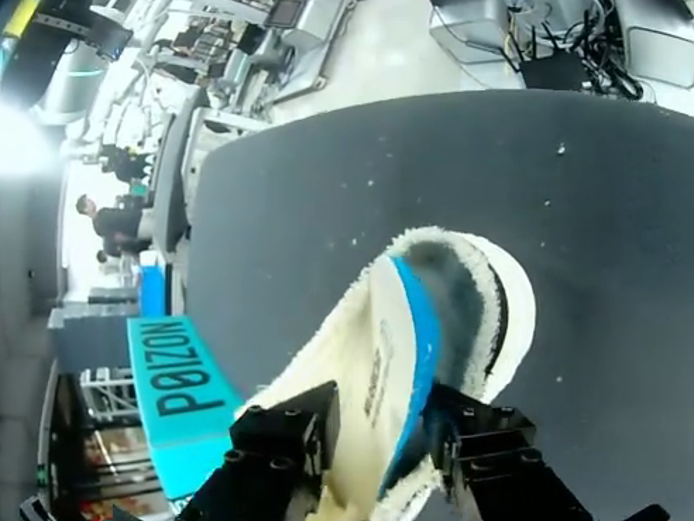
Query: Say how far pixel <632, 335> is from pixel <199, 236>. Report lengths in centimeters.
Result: Roughly 63.9 cm
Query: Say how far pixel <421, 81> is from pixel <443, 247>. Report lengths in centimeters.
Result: Roughly 119.9 cm
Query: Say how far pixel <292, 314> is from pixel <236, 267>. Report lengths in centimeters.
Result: Roughly 15.4 cm
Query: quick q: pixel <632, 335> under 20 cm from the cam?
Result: Yes
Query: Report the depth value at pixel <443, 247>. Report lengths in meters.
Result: Roughly 0.108 m
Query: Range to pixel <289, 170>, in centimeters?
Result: Roughly 28.9 cm
